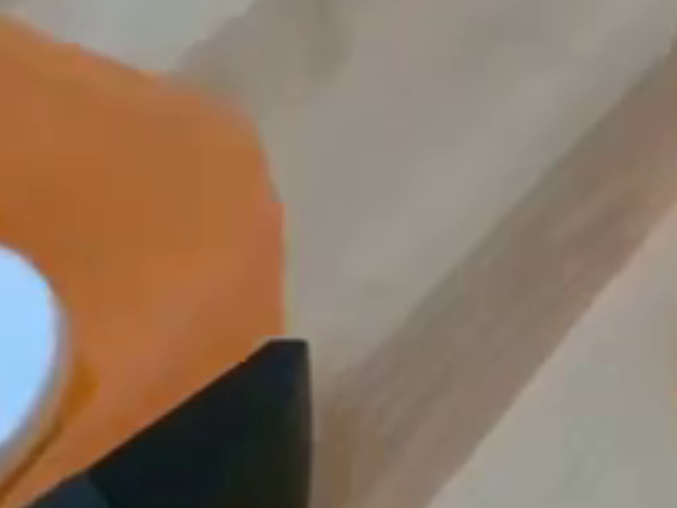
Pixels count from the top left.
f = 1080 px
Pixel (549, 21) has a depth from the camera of 0.279 meters.
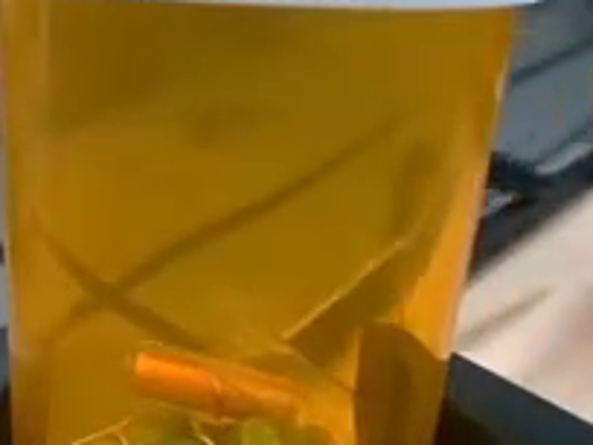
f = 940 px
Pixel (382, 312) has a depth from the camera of 0.083 meters.
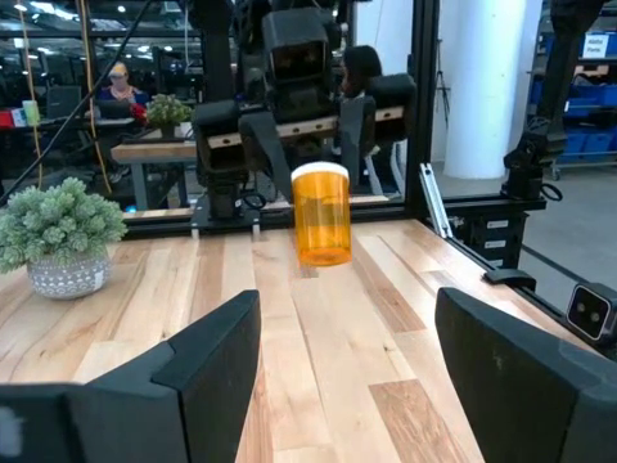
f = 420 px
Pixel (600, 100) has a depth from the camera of 4.217 meters.
